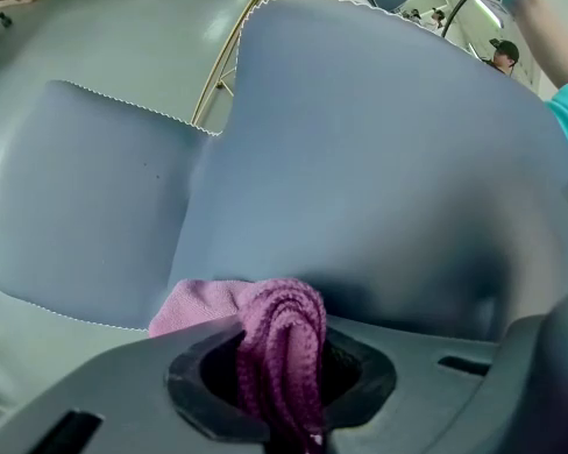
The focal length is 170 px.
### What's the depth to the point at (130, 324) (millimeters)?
218 millimeters

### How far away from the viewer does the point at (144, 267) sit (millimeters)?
235 millimeters

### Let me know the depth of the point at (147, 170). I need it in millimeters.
228 millimeters

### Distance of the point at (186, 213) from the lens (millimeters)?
270 millimeters

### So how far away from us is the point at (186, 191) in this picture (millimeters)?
269 millimeters

